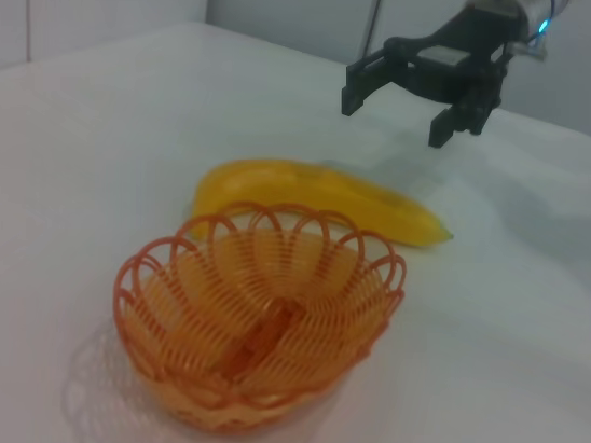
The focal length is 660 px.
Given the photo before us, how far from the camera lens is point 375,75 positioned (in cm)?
52.2

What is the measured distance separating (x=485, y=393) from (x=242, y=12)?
820 millimetres

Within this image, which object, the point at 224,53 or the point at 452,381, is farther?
the point at 224,53

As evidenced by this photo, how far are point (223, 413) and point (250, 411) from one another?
0.041 feet

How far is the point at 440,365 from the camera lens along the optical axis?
0.402 meters

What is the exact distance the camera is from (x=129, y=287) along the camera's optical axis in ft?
1.346

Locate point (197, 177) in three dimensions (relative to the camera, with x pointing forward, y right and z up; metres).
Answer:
(0.564, -0.084, 0.038)

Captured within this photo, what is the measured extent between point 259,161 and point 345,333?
7.46 inches

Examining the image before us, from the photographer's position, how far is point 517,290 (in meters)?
0.496

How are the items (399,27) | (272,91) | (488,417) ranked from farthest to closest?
(399,27) → (272,91) → (488,417)

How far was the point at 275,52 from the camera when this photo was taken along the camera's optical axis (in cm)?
96.9

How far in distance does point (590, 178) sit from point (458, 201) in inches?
8.34

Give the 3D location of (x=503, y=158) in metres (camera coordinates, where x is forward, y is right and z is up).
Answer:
(0.744, 0.234, 0.071)

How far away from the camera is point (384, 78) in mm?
526

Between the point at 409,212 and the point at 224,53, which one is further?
the point at 224,53

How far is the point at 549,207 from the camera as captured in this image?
2.121 ft

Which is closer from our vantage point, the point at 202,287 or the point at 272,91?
the point at 202,287

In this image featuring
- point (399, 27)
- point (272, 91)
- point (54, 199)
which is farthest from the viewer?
point (399, 27)

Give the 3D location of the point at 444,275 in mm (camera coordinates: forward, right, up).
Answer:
(496, 112, -41)

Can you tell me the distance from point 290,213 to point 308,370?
20.5cm

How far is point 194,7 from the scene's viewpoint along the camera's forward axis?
1.019 metres

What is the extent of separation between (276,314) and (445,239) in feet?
0.614

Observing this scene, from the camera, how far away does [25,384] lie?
33.1 centimetres
